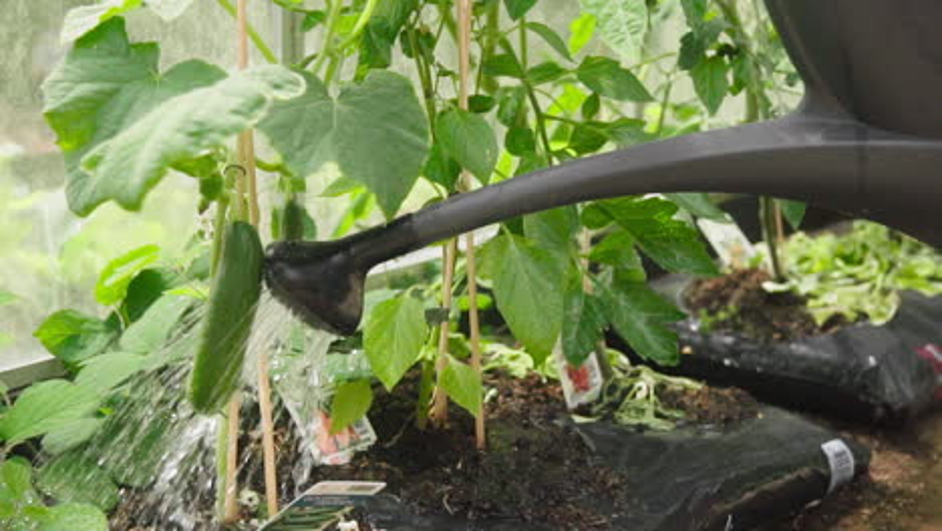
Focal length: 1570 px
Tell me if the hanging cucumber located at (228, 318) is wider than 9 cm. No.
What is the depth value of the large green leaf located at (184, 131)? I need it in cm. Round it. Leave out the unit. 109
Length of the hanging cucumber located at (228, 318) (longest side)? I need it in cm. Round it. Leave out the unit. 15
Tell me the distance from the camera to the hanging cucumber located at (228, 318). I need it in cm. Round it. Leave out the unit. 125
